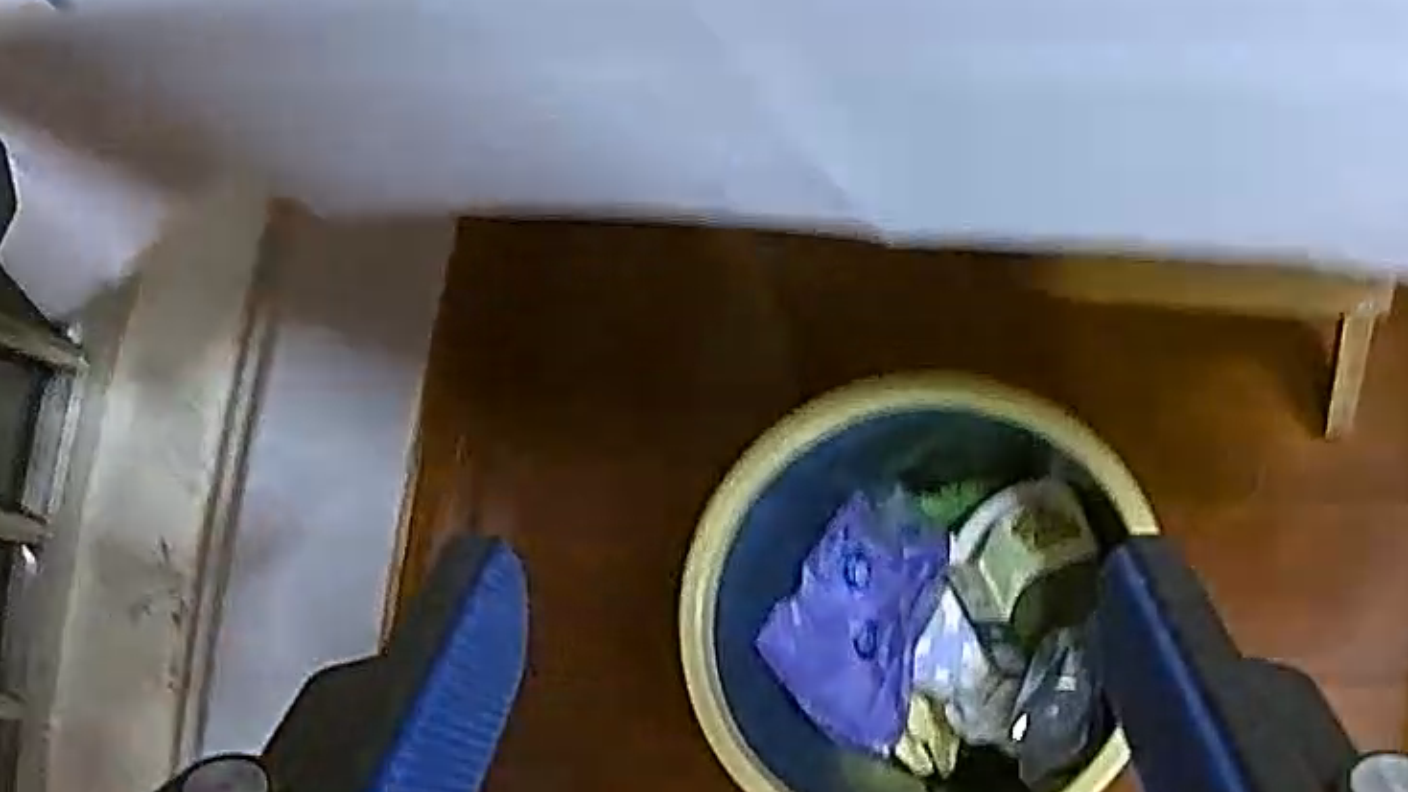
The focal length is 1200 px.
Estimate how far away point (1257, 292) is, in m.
0.625
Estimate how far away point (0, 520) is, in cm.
60.1
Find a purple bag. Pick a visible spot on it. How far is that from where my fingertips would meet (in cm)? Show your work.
Where the fingertips would meet: at (825, 580), depth ≈ 12.9 cm
Purple bag: at (831, 645), depth ≈ 63.6 cm
Forward = object depth - fingertip depth = 63.6 - 12.9 = 50.7 cm
Right of the fingertips ≈ 0.8 cm
Down from the fingertips ≈ 18.1 cm
Distance = sqrt(forward^2 + right^2 + down^2) = sqrt(50.7^2 + 0.8^2 + 18.1^2) = 53.8 cm
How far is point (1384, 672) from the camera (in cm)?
65.7
